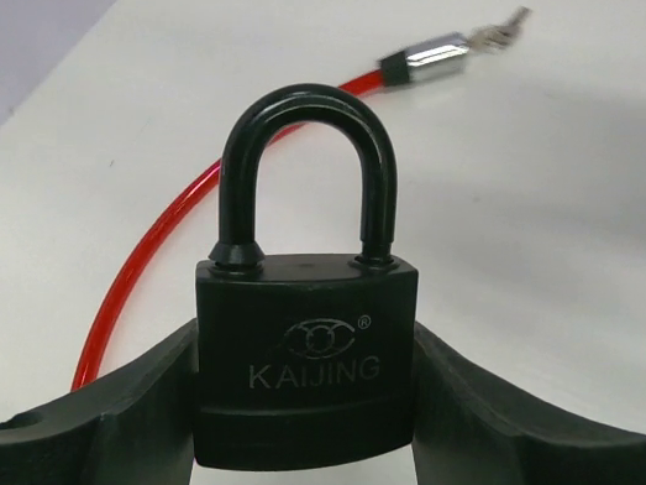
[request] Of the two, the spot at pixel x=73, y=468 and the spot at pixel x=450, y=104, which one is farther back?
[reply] the spot at pixel x=450, y=104
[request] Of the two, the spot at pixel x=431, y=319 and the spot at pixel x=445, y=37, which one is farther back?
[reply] the spot at pixel x=445, y=37
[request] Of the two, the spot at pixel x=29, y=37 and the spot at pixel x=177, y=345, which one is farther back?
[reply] the spot at pixel x=29, y=37
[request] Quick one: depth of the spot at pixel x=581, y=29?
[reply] about 34.5 centimeters
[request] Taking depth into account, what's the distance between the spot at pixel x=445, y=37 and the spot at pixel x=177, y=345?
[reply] about 30.8 centimeters
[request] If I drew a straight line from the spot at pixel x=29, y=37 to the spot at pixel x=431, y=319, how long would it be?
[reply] about 46.9 centimeters
